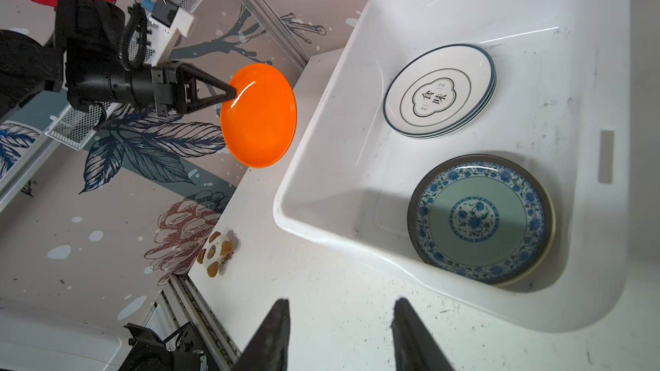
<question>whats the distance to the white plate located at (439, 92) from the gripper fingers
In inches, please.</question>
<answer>Distance is 16.2 in.</answer>
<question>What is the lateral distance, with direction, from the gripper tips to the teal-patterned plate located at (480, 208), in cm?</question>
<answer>Close to 17.3 cm right.</answer>
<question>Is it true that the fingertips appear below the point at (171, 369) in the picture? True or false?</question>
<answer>False.</answer>
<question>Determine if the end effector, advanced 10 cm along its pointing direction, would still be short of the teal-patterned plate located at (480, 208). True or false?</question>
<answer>true</answer>
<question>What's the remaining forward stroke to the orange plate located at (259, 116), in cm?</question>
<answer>Around 34.7 cm to go.</answer>
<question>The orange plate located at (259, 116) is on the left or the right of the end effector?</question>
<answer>Left, I think.</answer>
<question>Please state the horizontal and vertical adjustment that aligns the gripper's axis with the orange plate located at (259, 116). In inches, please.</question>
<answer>Move the gripper 5.0 in left and 1.4 in down.</answer>
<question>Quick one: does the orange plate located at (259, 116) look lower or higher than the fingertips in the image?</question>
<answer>The orange plate located at (259, 116) is higher in the image.</answer>
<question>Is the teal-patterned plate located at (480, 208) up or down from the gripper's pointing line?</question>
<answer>It's down in the gripper's frame.</answer>
